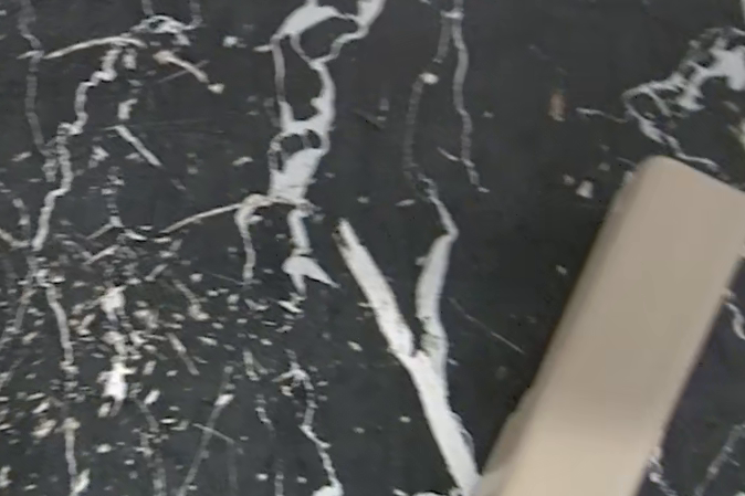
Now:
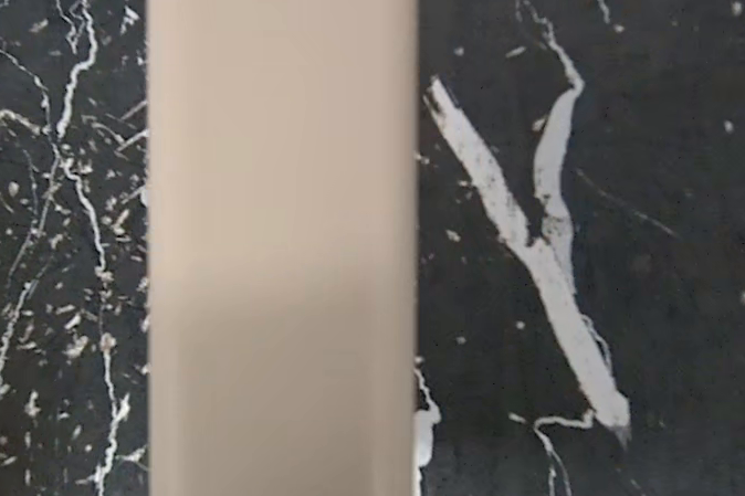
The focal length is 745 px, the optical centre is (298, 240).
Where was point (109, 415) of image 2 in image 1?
[70, 487]
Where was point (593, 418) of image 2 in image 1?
[458, 494]
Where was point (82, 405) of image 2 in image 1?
[47, 478]
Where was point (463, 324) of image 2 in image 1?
[360, 417]
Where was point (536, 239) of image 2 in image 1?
[418, 351]
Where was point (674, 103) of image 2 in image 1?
[523, 249]
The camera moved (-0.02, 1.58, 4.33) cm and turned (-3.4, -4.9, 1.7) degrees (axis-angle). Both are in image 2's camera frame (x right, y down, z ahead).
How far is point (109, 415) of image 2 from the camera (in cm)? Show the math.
Match in image 1: (70, 487)
Lens distortion: small, but non-square pixels can throw off triangulation
Estimated depth ≈ 17.6 cm
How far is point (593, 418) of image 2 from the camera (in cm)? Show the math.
Match in image 1: (458, 494)
Lens distortion: small, but non-square pixels can throw off triangulation
Estimated depth ≈ 15.6 cm
